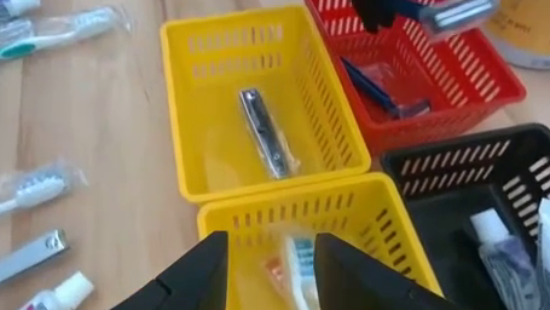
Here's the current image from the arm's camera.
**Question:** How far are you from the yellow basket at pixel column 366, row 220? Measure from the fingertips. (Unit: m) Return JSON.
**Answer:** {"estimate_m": 0.154}

